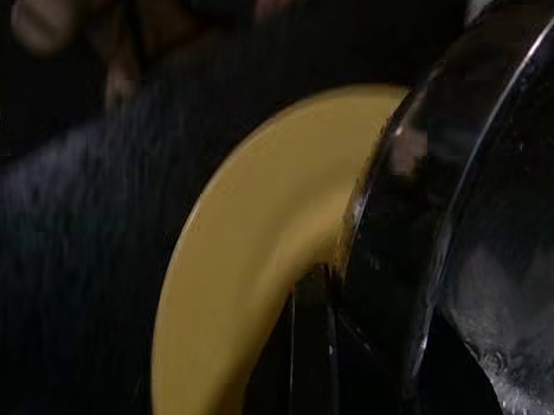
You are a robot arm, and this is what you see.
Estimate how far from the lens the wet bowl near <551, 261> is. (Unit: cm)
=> About 14.3 centimetres.
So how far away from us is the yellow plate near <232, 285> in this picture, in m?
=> About 0.165 metres.
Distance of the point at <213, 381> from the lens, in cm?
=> About 15.6 centimetres.
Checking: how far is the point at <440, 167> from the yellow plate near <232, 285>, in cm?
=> About 11.2 centimetres.
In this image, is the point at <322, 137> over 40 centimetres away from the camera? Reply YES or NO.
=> NO.
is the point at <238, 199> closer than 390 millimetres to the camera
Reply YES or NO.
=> YES.
